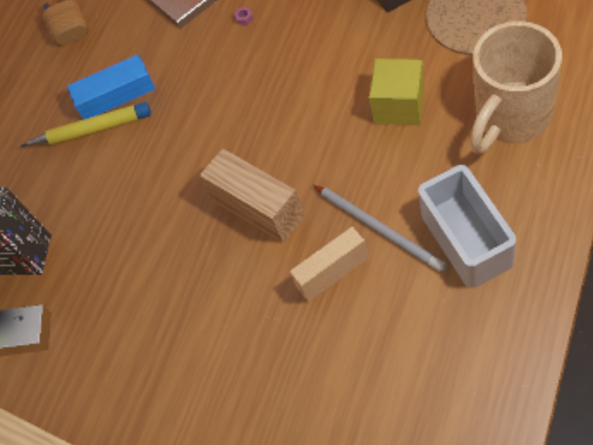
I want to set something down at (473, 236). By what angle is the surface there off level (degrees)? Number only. 0
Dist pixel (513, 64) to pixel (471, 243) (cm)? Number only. 17.6
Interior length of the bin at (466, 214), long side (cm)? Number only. 7.7
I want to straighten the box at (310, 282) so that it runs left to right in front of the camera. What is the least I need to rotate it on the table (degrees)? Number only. 35
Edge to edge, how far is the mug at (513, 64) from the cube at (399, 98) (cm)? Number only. 4.9
